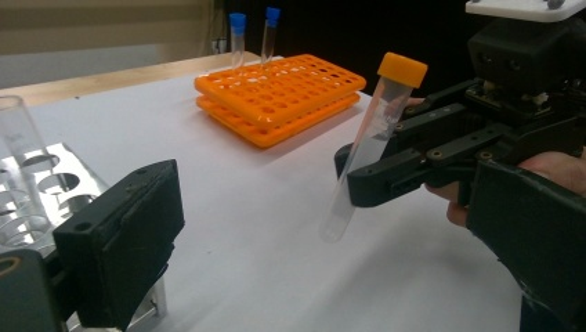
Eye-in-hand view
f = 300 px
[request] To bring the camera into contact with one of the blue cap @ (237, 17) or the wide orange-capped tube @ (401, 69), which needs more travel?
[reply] The blue cap
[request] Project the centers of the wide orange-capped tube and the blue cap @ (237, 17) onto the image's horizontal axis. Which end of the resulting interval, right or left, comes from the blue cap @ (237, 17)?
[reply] Left
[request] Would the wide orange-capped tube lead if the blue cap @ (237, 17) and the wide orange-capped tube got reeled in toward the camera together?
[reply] Yes
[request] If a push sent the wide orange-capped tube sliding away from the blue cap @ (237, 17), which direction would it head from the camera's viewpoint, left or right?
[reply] Right
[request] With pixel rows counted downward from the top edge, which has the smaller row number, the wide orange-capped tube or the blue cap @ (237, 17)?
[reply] The blue cap
